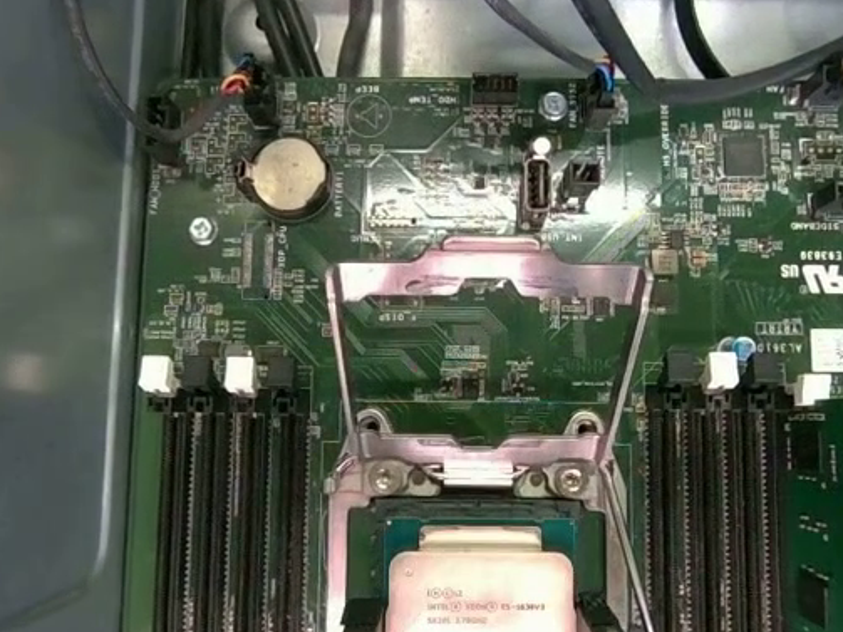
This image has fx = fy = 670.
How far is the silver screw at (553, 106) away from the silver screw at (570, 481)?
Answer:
Approximately 0.100 m.
